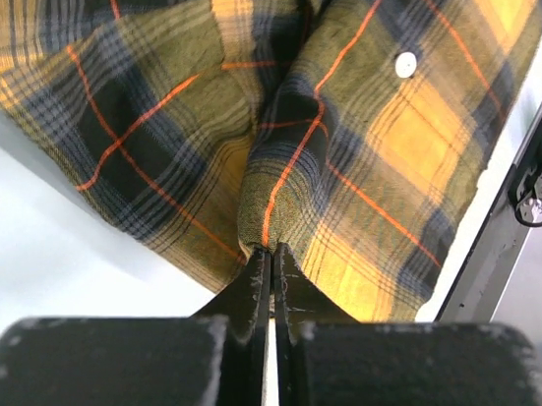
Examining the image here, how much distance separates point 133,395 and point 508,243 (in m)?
0.555

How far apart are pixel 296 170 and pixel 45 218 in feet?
0.332

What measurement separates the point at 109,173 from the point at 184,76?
0.051m

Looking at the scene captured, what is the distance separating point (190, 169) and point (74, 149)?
4.8 centimetres

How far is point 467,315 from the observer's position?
1.448ft

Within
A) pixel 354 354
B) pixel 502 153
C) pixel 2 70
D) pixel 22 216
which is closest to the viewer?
pixel 354 354

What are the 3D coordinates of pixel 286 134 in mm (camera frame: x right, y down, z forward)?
(6, -30, 169)

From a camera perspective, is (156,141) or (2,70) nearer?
(2,70)

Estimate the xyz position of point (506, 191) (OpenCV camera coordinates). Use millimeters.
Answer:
(282, -15, 466)

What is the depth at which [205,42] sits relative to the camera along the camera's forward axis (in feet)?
0.541

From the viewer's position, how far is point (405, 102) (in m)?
0.223

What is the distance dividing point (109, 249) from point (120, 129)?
5.4cm

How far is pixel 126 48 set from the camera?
14.6 cm

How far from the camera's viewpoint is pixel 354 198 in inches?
8.45

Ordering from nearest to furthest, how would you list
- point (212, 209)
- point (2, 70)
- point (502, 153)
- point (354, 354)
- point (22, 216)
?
point (354, 354)
point (2, 70)
point (22, 216)
point (212, 209)
point (502, 153)

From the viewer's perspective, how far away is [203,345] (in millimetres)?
37

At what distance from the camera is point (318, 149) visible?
0.171 meters

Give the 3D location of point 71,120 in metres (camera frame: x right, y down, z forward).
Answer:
(-0.071, -0.029, 0.138)

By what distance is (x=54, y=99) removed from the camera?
5.18 inches

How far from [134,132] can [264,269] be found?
8.1 cm

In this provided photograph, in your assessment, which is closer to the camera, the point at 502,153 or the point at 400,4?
the point at 400,4

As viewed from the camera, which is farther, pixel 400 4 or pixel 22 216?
pixel 400 4

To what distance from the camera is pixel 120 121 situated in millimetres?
152
